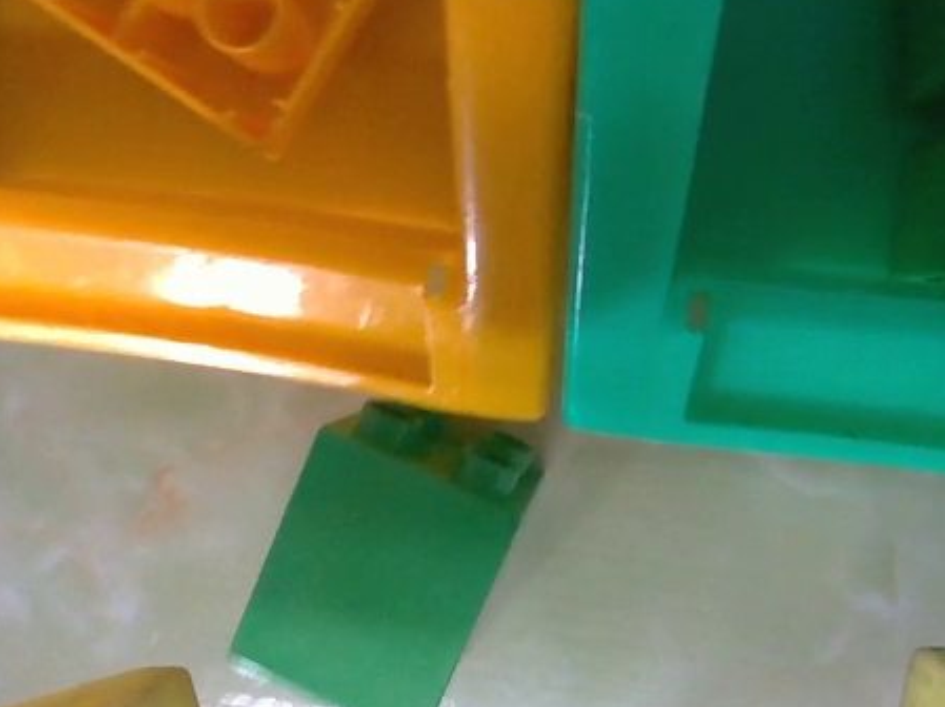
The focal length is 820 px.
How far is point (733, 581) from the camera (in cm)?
14.2
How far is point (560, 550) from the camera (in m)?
0.145
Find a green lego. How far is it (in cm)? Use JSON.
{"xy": [379, 598], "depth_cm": 11.6}
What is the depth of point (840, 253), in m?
0.131
